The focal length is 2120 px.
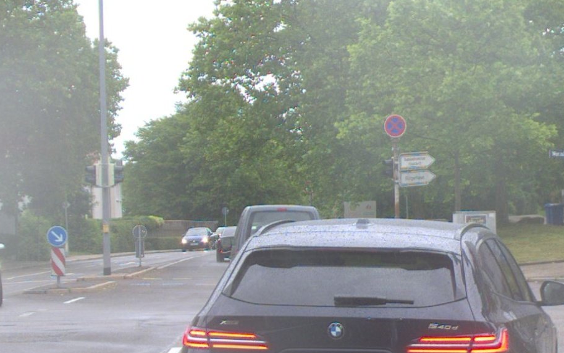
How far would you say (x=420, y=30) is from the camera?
64.0 m

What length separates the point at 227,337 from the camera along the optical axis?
33.5 ft

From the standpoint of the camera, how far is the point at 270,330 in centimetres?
1021

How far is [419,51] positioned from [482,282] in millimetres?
52925

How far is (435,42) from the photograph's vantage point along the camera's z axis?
2475 inches

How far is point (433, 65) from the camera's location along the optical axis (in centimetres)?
6170

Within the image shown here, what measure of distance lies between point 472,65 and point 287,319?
54652 mm

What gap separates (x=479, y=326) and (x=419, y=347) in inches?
11.9

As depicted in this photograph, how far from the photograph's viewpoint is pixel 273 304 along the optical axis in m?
10.1

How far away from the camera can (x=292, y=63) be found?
76469 millimetres

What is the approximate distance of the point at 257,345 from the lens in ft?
33.4

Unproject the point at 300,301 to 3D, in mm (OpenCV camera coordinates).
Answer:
(89, 596, 10197)

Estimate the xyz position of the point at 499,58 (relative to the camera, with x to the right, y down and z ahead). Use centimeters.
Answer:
(650, -350, 6318)

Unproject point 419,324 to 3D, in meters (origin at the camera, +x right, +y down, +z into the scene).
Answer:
(0.66, 0.70, 10.03)

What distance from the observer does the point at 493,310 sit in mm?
10038
